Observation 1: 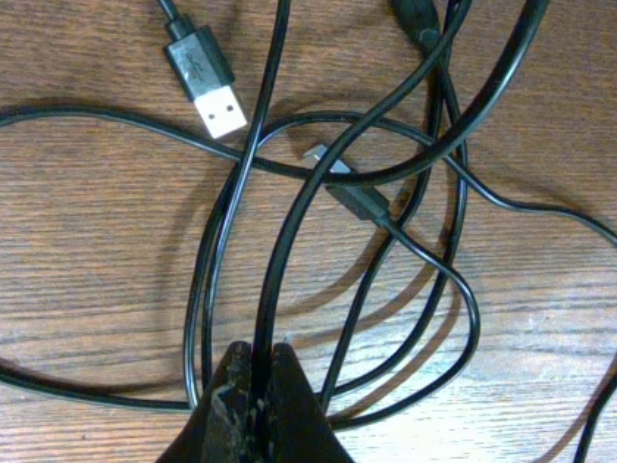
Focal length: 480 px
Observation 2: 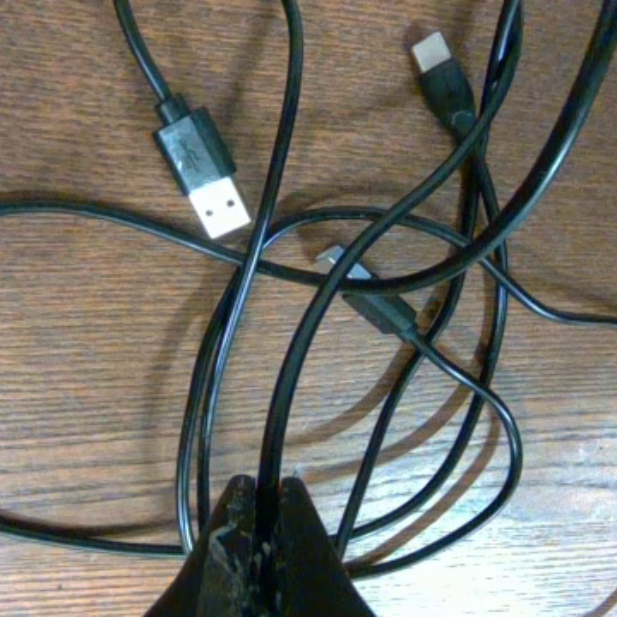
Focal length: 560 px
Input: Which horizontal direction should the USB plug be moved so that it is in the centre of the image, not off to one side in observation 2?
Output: right
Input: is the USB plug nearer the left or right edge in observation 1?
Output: left
